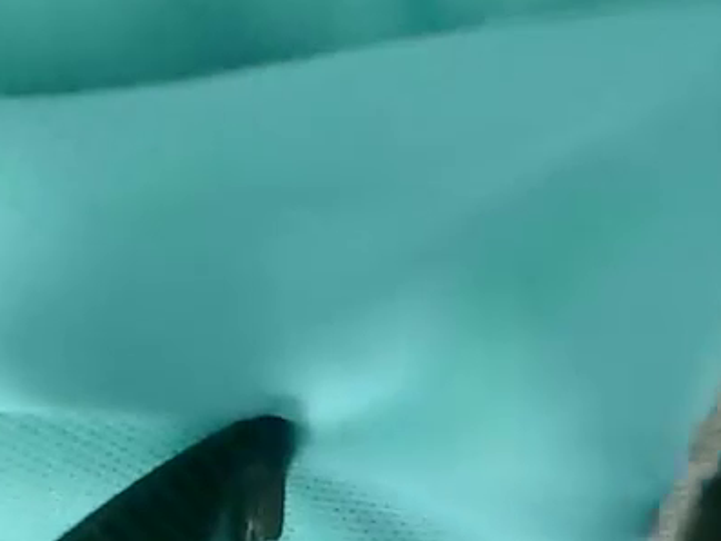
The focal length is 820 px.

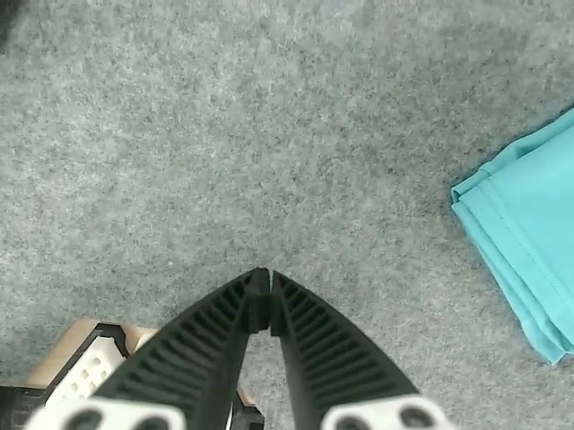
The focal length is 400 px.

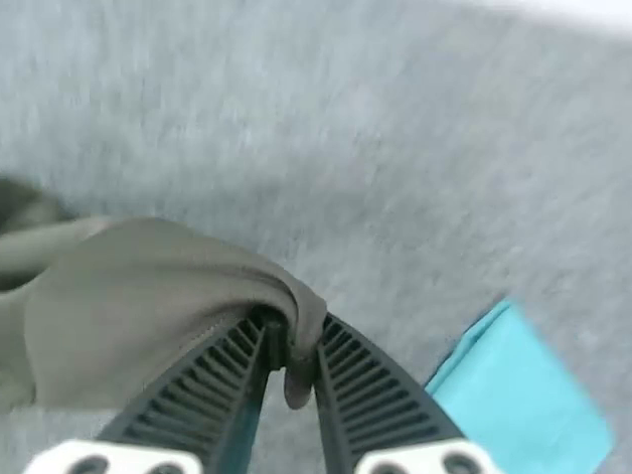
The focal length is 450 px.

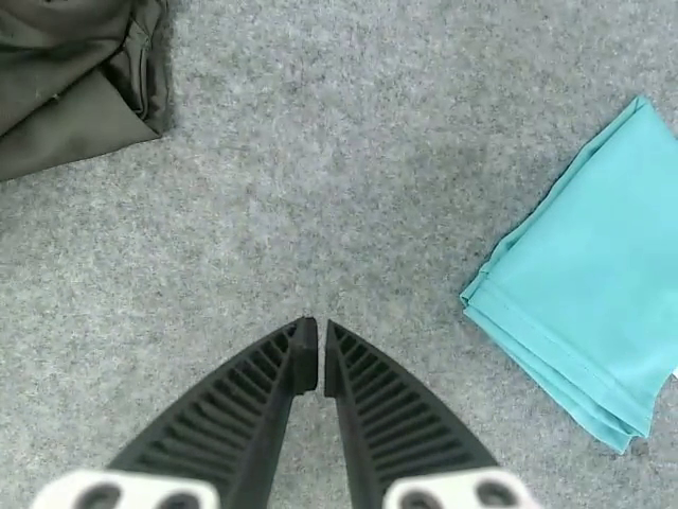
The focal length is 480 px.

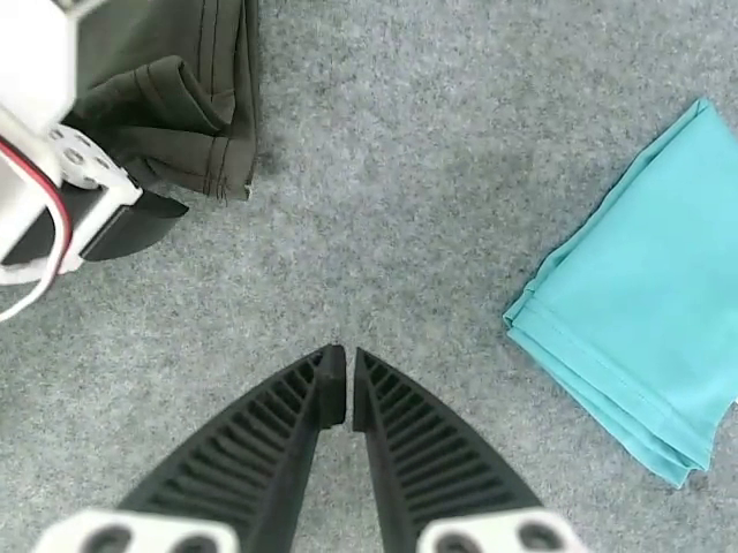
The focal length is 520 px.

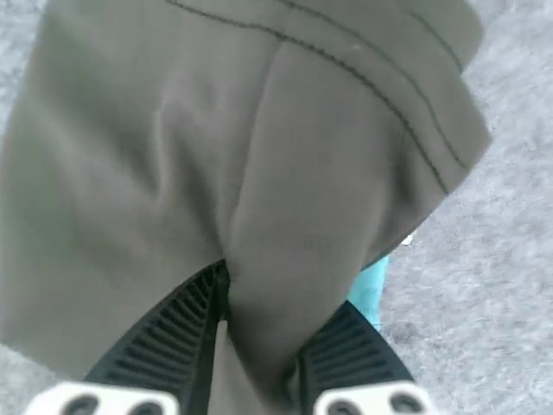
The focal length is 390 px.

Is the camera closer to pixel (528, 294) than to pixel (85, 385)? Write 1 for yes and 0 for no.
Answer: 0
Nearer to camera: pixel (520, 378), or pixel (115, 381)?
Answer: pixel (115, 381)
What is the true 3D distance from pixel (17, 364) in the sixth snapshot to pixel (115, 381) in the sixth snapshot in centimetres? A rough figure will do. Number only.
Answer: 15
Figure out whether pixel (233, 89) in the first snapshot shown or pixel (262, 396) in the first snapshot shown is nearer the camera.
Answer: pixel (233, 89) in the first snapshot shown
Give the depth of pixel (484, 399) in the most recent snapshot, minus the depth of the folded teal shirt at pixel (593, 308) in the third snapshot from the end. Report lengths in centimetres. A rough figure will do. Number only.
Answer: -7
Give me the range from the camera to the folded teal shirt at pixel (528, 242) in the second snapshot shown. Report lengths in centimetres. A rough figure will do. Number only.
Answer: 23
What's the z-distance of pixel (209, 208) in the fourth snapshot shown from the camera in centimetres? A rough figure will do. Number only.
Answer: 27
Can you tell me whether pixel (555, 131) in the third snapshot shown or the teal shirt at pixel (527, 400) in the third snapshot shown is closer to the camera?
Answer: teal shirt at pixel (527, 400) in the third snapshot shown
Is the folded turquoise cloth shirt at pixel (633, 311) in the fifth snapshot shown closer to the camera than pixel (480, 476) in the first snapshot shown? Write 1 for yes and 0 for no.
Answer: 0
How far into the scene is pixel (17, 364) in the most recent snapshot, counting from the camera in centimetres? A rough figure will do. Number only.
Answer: 19
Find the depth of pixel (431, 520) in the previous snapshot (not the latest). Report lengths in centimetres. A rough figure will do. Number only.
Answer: 8
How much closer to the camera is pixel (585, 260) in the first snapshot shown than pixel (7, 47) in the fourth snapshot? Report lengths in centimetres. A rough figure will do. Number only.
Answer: 14
